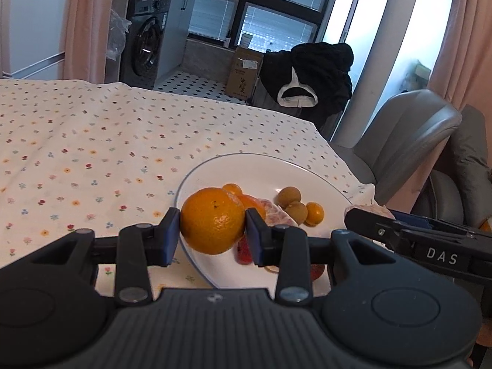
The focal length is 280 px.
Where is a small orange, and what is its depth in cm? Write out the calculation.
Location: (316, 214)
Edge pixels: (314, 226), (315, 202)
Apparent size = √((315 − 314)² + (226 − 202)²) = 24 px
True size ≈ 2.6 cm
Distance = focal length × true size ÷ apparent size = 280 × 2.6 ÷ 24 = 30.3 cm
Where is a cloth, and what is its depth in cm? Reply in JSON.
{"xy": [24, 163], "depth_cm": 26.2}
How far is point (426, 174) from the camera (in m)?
0.96
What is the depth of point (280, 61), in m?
1.15
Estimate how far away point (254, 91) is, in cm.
130.9
